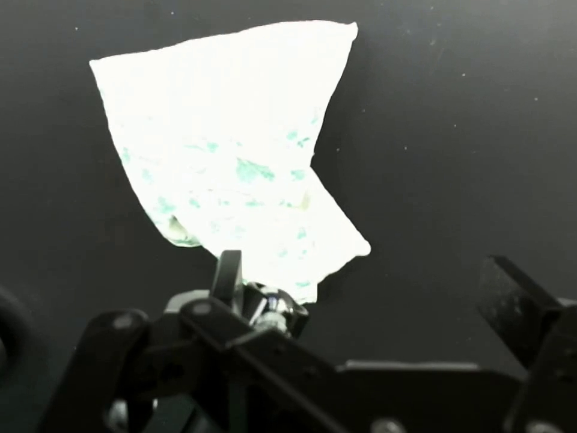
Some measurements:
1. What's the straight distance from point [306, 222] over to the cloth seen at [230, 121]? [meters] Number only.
0.09
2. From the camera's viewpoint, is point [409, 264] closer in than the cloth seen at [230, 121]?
No
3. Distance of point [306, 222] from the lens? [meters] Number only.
0.30
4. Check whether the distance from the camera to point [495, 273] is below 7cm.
No
